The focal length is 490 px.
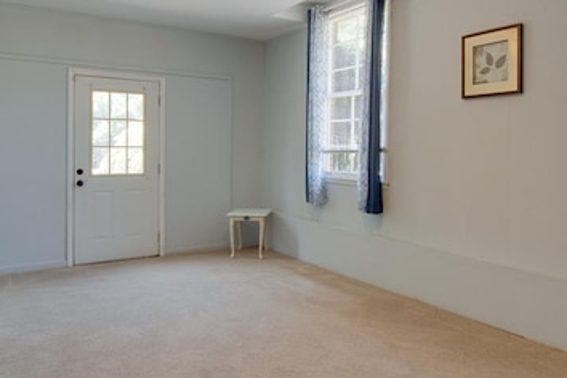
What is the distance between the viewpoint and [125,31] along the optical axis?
549cm

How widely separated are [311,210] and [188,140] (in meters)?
1.77

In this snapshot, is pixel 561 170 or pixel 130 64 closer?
pixel 561 170

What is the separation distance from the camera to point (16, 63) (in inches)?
196

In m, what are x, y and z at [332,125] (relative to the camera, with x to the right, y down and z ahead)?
(0.53, -0.69, 5.19)

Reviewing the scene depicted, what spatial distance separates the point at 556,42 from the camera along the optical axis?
3.08m

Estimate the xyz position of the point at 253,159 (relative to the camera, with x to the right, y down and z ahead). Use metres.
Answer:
(-0.38, -0.41, 6.46)

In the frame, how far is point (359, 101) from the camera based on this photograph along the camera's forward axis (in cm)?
482

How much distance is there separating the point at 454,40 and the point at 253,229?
363cm

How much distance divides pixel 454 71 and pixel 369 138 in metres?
0.96

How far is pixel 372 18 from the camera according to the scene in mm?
4328

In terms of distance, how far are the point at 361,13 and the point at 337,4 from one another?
0.99ft

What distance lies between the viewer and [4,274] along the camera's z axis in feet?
16.5

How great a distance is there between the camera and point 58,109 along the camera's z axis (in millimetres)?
5199

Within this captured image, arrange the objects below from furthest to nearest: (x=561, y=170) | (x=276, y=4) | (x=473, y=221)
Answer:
(x=276, y=4), (x=473, y=221), (x=561, y=170)

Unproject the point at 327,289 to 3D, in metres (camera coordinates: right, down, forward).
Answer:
(0.41, 0.90, 4.52)

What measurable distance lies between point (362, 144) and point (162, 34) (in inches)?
112

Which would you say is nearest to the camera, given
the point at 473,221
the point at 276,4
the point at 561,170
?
the point at 561,170

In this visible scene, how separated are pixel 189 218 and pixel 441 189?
325 cm

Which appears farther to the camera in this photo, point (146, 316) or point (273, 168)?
point (273, 168)

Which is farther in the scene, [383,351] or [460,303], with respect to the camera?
[460,303]

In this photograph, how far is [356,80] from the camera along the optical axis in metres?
4.86

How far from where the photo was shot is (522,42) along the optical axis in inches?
129
